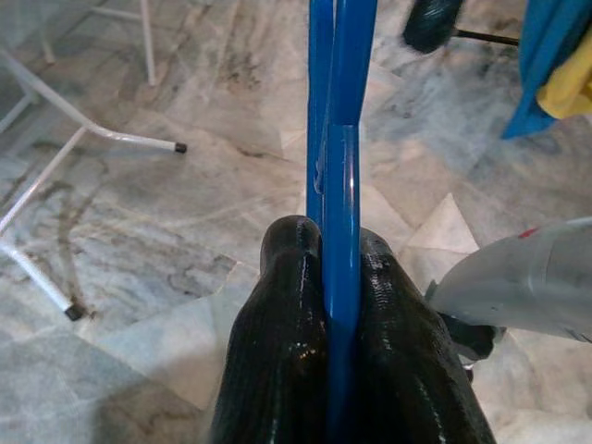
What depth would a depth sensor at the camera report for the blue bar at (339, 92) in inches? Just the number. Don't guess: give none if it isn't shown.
2.8
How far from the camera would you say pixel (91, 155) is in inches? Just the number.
41.4
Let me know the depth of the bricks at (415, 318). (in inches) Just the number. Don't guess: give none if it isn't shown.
none
